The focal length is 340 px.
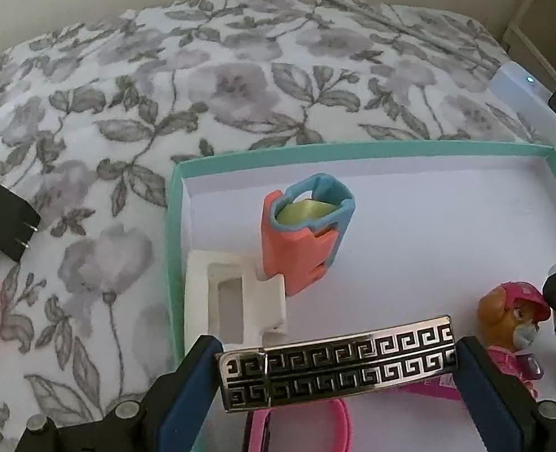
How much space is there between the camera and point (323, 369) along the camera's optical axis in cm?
9.9

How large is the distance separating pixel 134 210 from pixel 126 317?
66 millimetres

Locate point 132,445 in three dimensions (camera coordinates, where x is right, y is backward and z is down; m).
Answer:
(-0.035, -0.061, 0.048)

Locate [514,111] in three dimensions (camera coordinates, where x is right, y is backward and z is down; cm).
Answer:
(23.0, -27.1, -12.1)

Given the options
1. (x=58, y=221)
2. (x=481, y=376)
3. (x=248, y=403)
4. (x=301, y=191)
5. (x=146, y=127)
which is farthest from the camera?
(x=146, y=127)

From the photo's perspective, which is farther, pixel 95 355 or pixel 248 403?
pixel 95 355

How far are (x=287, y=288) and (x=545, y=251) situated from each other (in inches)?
7.43

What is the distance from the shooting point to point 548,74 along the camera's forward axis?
0.332 metres

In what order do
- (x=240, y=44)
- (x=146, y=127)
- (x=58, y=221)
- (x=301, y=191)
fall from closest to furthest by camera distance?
(x=301, y=191) → (x=58, y=221) → (x=146, y=127) → (x=240, y=44)

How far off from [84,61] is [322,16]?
0.843 ft

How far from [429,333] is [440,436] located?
0.089m

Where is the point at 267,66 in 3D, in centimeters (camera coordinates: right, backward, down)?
(-1.2, -25.7, -12.9)

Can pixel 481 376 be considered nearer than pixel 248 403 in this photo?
Yes

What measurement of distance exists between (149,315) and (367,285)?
120 millimetres

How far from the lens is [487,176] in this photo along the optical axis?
220mm

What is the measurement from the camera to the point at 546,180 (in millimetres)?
217

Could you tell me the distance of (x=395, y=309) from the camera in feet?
0.565

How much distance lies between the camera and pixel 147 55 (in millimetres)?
283

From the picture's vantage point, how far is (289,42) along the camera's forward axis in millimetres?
294

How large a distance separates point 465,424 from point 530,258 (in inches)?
4.89

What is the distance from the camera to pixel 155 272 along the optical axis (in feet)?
0.603

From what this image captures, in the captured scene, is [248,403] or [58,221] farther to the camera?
[58,221]

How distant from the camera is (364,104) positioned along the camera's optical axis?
9.97 inches
